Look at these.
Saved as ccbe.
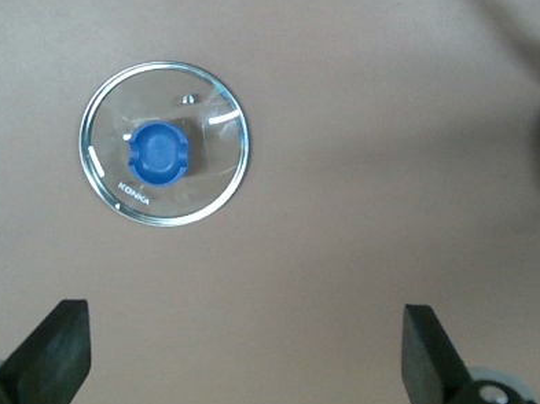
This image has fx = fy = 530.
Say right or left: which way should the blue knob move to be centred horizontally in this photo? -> right
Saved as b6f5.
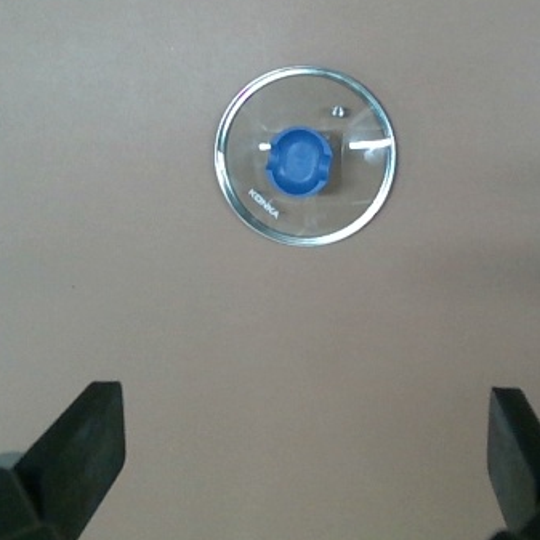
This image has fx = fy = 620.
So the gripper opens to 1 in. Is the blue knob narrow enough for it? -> no
